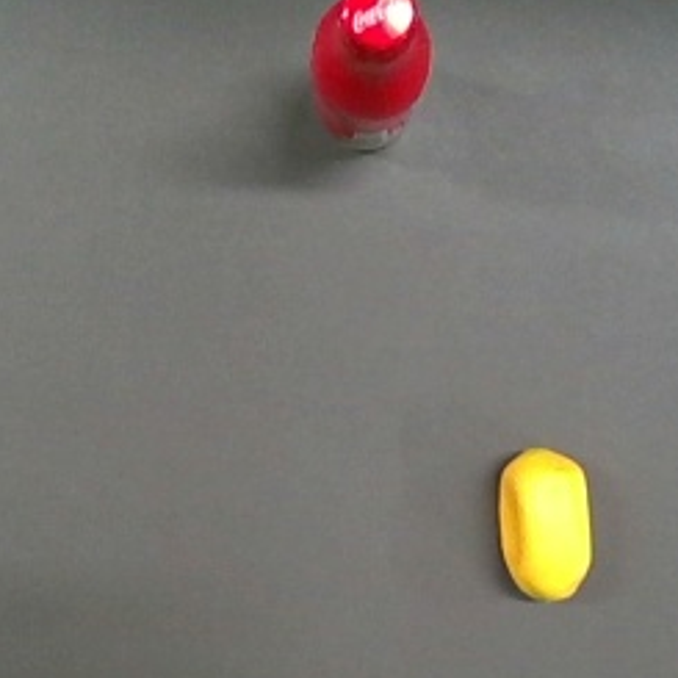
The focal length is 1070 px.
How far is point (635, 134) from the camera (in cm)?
56.0
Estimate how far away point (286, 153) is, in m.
0.559
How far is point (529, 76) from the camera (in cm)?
55.4
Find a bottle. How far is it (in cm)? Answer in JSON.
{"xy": [372, 42], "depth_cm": 37.6}
